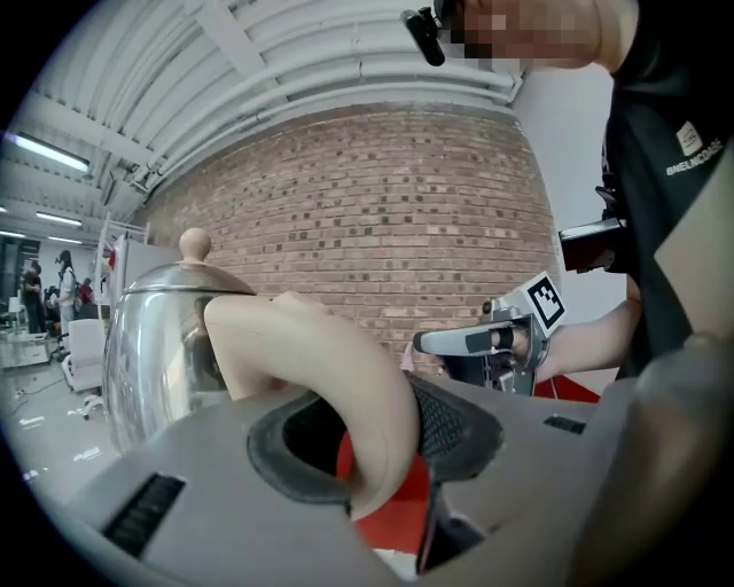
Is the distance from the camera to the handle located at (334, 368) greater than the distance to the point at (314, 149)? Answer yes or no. no
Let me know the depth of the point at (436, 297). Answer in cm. 81.4 cm
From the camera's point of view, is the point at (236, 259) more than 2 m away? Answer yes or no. no
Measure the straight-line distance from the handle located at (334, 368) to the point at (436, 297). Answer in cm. 82.3 cm
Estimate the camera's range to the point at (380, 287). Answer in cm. 85.2 cm
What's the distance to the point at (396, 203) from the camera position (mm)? 846 mm
